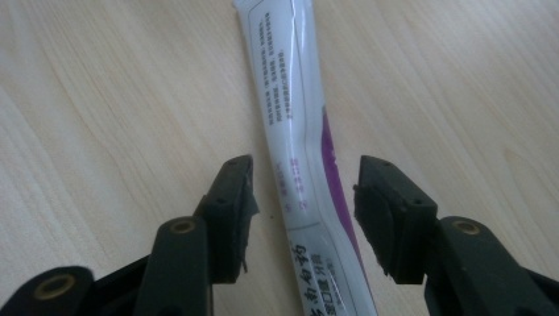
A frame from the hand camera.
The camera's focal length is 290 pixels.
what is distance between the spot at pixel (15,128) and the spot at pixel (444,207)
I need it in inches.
Roughly 8.5 in.
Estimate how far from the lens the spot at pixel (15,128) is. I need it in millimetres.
Around 130 mm.
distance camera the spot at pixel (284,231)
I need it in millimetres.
Approximately 139 mm.
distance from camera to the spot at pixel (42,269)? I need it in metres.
Approximately 0.122 m.
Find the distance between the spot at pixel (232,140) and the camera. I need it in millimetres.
It's 142 mm away.
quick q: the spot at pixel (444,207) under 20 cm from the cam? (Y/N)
Y
